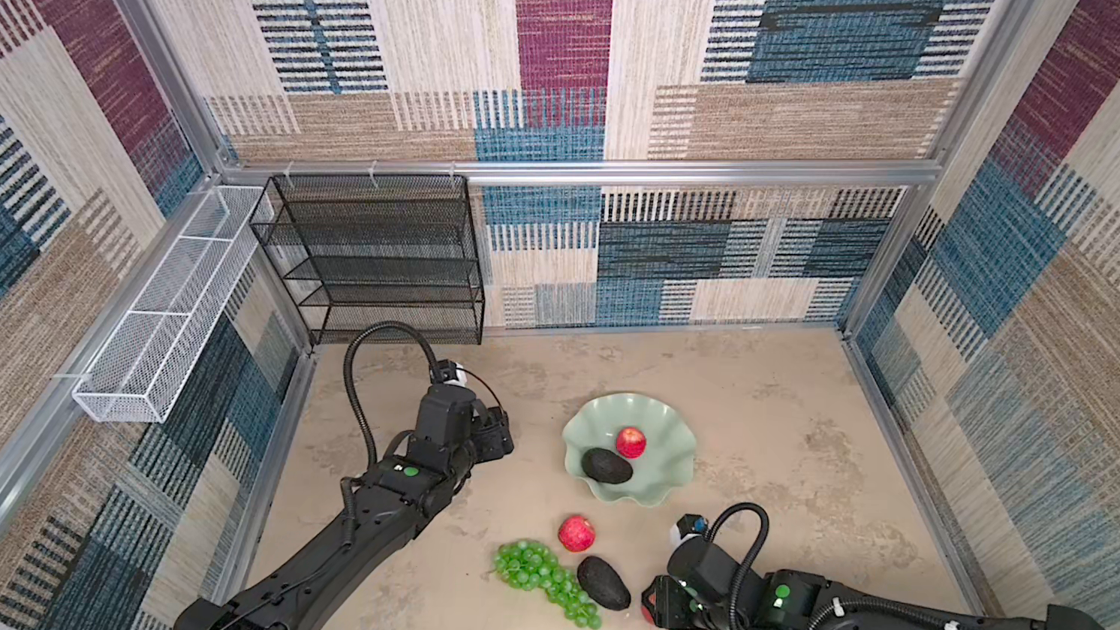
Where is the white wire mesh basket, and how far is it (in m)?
(136, 376), 0.713 m
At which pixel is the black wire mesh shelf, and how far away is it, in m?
(362, 258), 1.121 m
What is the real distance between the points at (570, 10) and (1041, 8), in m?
0.639
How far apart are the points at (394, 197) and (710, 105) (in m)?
0.557
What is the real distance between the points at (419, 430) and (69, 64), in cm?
60.7
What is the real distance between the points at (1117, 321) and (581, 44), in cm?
76.6
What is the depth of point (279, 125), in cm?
91.1
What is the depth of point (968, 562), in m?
0.938
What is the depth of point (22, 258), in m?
0.611
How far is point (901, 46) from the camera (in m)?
0.838
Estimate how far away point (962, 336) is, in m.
0.939
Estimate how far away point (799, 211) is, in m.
1.064
